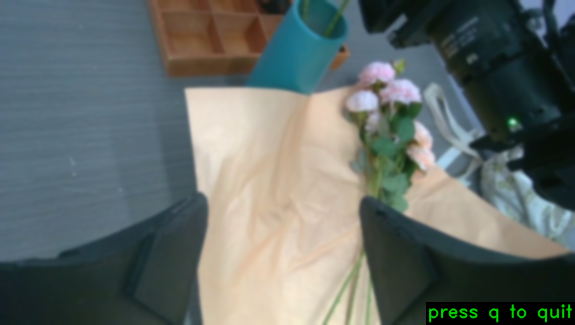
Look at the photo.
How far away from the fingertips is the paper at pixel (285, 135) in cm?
21.8 cm
